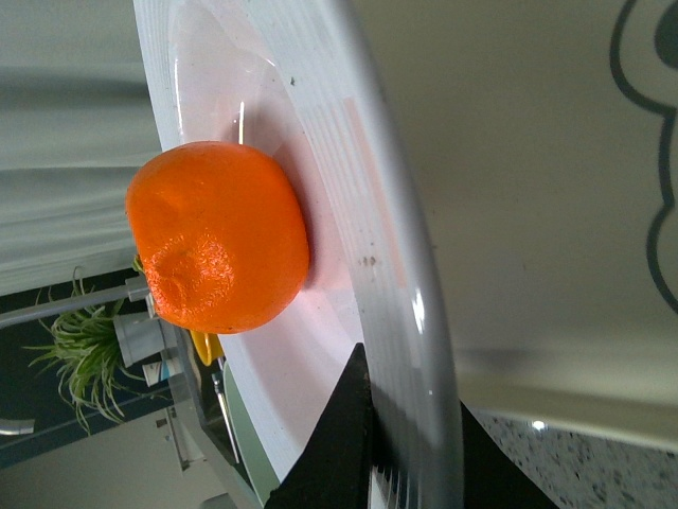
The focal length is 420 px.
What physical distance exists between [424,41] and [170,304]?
0.396ft

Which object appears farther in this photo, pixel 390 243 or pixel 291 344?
pixel 291 344

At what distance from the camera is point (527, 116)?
116 mm

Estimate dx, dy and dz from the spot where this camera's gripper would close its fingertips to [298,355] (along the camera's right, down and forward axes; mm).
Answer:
(-26, 19, 82)

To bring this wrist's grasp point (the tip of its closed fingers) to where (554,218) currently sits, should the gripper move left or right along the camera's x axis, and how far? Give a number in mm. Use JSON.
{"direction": "right", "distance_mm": 52}

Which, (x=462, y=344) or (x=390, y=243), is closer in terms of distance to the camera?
(x=390, y=243)

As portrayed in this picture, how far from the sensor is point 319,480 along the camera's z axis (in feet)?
0.20

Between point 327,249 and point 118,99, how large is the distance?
337 millimetres

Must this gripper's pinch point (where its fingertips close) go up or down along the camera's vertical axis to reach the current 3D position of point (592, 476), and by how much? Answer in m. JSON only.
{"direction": "down", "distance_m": 0.046}

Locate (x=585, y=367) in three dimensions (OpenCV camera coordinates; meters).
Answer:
(0.071, 0.031, 0.121)

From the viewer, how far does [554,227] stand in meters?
0.12

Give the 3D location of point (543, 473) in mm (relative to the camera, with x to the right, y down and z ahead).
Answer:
(72, 76, 148)

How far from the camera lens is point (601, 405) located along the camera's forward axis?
118 mm

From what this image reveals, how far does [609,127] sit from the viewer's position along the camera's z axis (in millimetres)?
100

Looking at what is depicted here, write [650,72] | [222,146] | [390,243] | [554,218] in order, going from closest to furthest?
[390,243] → [650,72] → [554,218] → [222,146]

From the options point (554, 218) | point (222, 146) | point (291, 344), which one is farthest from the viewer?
point (291, 344)

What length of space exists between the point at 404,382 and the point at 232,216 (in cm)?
8.4

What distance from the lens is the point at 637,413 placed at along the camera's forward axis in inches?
4.33

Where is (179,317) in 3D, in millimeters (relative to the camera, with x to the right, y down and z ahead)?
(-51, 19, 135)

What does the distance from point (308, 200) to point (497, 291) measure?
0.07 metres

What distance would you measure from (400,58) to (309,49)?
0.346ft

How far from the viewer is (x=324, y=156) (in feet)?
0.22

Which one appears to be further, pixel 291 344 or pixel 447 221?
pixel 291 344

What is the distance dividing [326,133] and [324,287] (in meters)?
0.10

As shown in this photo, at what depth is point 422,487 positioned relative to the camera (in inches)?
2.61

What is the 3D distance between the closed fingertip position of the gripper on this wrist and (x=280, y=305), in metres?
0.06

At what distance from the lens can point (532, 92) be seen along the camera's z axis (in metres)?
0.11
